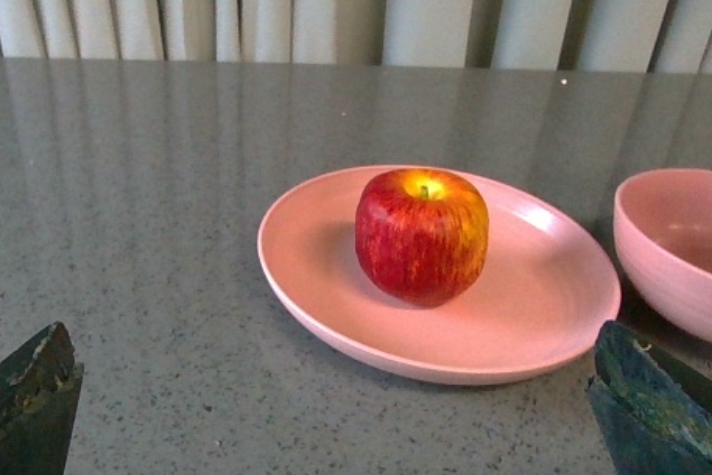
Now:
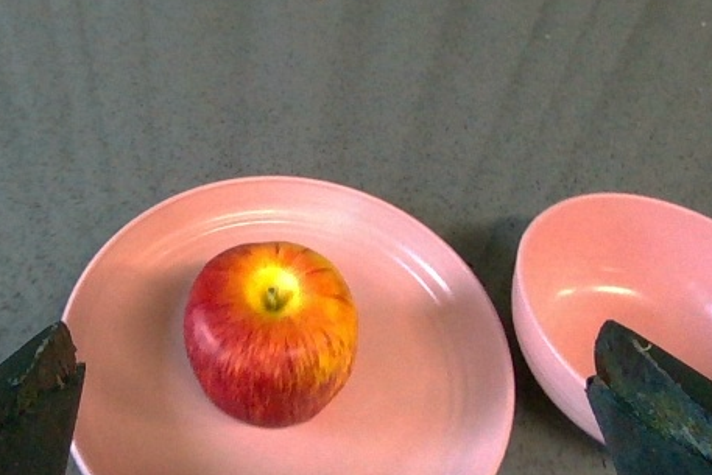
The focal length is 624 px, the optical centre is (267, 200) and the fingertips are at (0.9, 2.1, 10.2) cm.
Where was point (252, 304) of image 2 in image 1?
[410, 192]
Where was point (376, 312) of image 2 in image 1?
[500, 256]
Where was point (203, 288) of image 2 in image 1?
[373, 184]
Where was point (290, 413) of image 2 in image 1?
[439, 273]
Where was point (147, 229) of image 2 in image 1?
[317, 189]
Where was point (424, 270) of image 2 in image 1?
[539, 230]
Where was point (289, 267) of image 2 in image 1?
[435, 176]
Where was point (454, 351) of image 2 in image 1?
[567, 283]
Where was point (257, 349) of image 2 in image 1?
[417, 211]
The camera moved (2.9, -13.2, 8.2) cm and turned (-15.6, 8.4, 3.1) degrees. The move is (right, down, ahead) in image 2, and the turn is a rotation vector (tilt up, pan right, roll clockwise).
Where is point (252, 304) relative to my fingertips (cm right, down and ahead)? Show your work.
Match in image 1: (410, 192)
Lens distortion: small
Corrected for the turn = (410, 192) rotated by (15.6, -8.4, -3.1) degrees = (314, 14)
Parallax in y = 14 - 304 = -290 px
Pixels from centre = 14 - 200 = -186 px
Depth = (focal length × move down - pixels from centre × move ahead) / parallax = (624 × (-13.2) - (-186) × 8.2) / (-290) = (-8236.8 - (-1525.2)) / (-290) = -6711.6 / (-290) = 23.1 cm
Right of the camera = (x - centre x) × depth / focal length = (252 - 267) × 23.1 / 624 = -0.6 cm
Down from the camera = (y - centre y) × depth / focal length = (304 - 200) × 23.1 / 624 = 3.9 cm
From the fingertips = (right, down, depth) - fingertips = (-0.6, 3.9, 23.1) - (0.9, 2.1, 10.2) = (-1.5, 1.8, 12.9) cm
Would the fingertips close on that exact spot? no
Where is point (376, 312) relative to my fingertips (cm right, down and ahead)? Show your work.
Match in image 1: (500, 256)
Lens distortion: small
Corrected for the turn = (500, 256) rotated by (15.6, -8.4, -3.1) degrees = (401, 76)
Parallax in y = 76 - 312 = -236 px
Pixels from centre = 76 - 200 = -124 px
Depth = (focal length × move down - pixels from centre × move ahead) / parallax = (624 × (-13.2) - (-124) × 8.2) / (-236) = (-8236.8 - (-1016.8)) / (-236) = -7220 / (-236) = 30.6 cm
Right of the camera = (x - centre x) × depth / focal length = (376 - 267) × 30.6 / 624 = 5.3 cm
Down from the camera = (y - centre y) × depth / focal length = (312 - 200) × 30.6 / 624 = 5.5 cm
From the fingertips = (right, down, depth) - fingertips = (5.3, 5.5, 30.6) - (0.9, 2.1, 10.2) = (4.4, 3.4, 20.4) cm
Would the fingertips close on that exact spot? no
